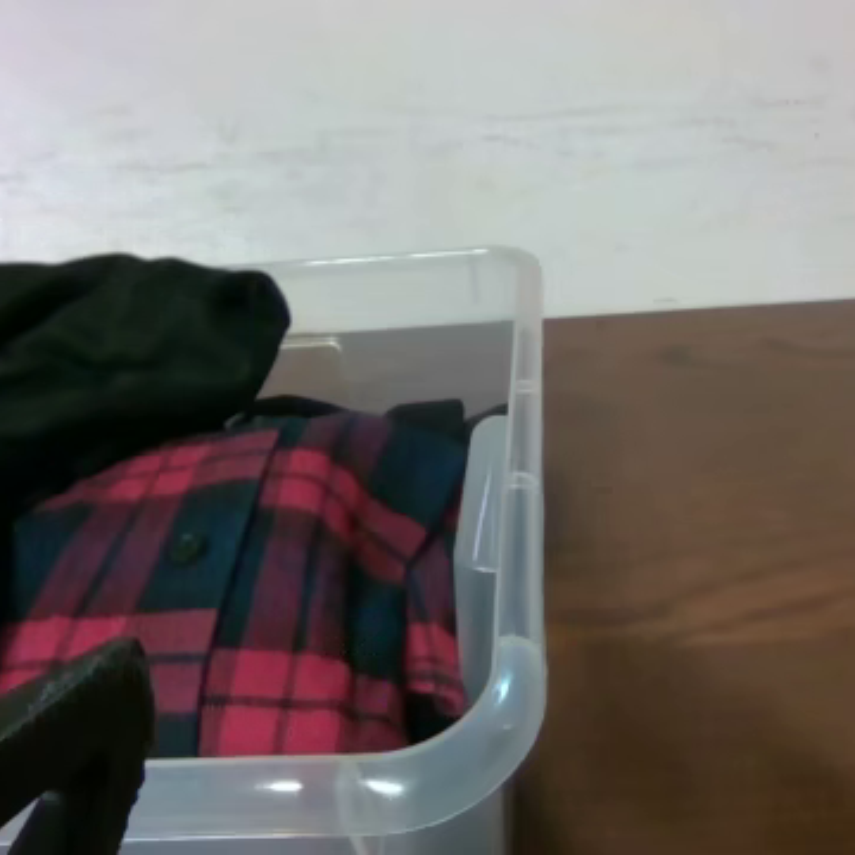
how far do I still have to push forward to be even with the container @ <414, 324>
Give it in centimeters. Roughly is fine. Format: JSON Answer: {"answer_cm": 27}
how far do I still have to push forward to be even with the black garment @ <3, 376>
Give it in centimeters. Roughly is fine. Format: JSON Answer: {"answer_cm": 18}
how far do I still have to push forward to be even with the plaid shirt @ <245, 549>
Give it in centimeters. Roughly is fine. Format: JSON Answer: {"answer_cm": 11}
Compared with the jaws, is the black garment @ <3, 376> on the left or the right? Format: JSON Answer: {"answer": "left"}
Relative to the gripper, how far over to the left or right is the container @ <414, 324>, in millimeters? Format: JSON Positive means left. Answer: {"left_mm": 57}
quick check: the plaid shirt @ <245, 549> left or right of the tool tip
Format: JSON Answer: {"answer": "left"}
